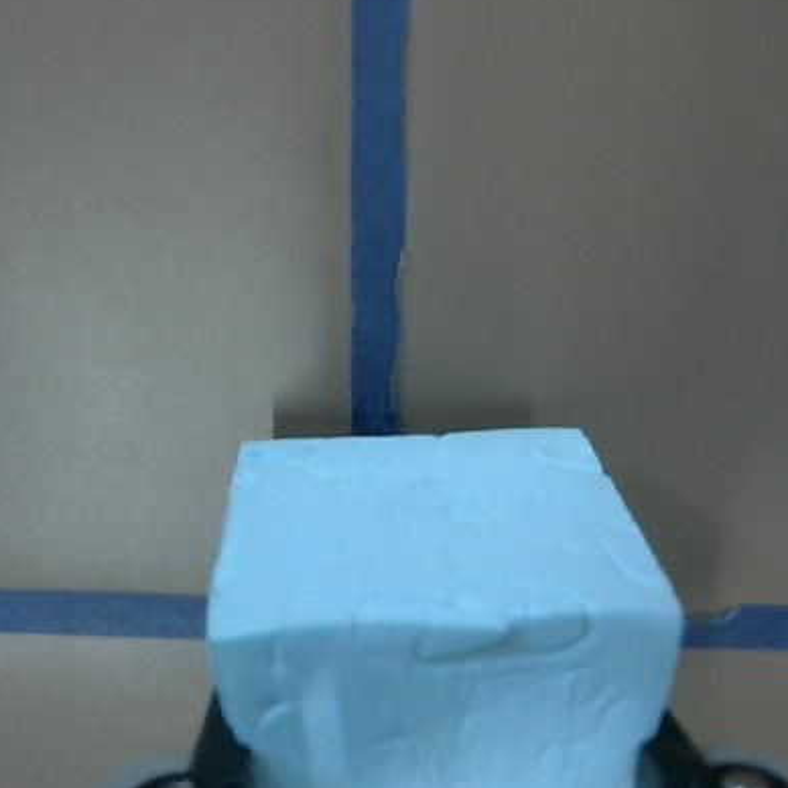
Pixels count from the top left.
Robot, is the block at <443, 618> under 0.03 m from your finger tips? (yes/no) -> no
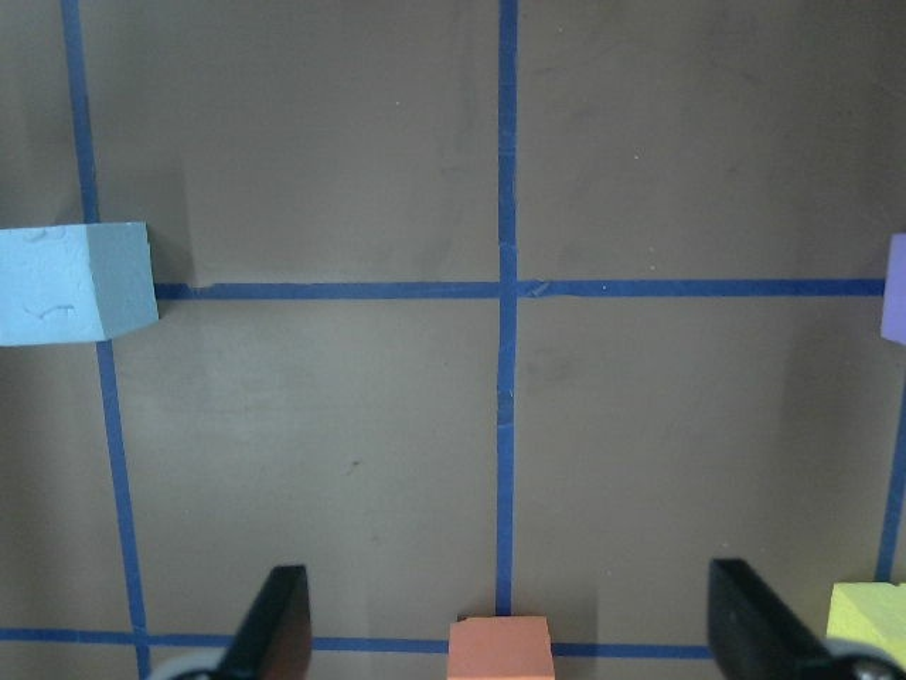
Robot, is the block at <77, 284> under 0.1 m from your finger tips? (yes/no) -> no
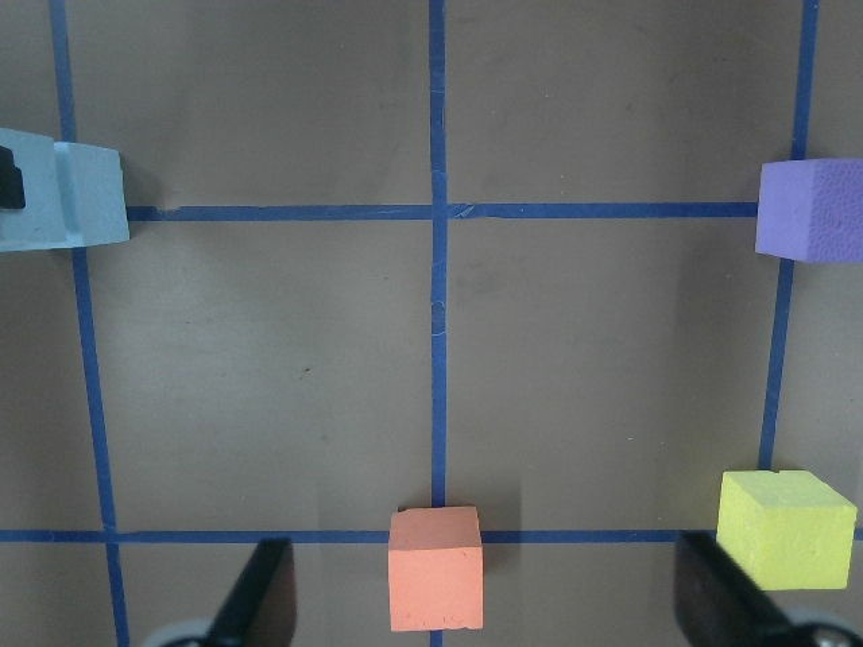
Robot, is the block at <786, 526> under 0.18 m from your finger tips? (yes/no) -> no
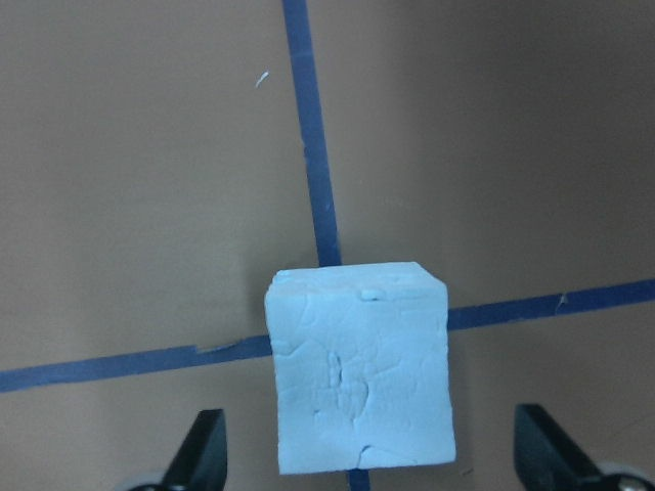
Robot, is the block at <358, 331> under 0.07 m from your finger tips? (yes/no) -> yes
